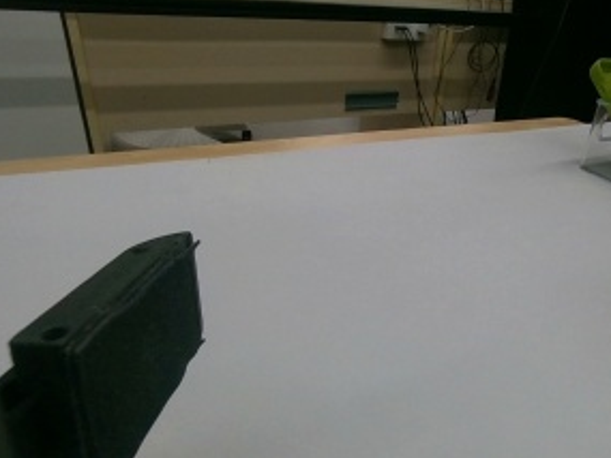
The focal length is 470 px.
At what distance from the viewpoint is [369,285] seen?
0.925 ft

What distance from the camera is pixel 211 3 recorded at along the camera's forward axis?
3.431 ft

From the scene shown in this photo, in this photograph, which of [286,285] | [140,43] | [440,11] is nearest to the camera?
[286,285]

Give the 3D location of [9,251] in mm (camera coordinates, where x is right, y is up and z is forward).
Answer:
(-182, -14, 312)

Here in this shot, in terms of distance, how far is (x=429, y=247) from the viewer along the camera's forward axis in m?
0.321

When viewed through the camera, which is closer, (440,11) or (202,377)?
(202,377)

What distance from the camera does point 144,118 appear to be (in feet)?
4.724

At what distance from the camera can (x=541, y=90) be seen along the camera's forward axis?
4.561ft

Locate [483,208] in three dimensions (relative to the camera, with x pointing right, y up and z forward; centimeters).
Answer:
(15.0, 1.7, 37.8)

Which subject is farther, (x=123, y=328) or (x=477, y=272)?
(x=477, y=272)

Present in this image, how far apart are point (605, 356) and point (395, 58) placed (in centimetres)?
153.5

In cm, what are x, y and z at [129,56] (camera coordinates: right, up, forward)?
(-48.2, 47.9, 134.4)

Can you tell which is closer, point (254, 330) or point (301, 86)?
point (254, 330)

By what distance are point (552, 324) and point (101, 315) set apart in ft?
0.821

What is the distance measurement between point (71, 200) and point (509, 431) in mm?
339

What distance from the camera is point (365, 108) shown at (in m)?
1.657

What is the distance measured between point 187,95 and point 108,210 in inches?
46.07

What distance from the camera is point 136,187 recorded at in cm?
39.8

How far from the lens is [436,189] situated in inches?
16.19

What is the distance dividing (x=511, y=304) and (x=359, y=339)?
3.85 inches

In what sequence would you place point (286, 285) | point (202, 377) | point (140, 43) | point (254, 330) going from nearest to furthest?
point (202, 377) → point (254, 330) → point (286, 285) → point (140, 43)

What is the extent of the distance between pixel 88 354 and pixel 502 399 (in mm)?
194

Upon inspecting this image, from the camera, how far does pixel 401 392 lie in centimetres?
20.9
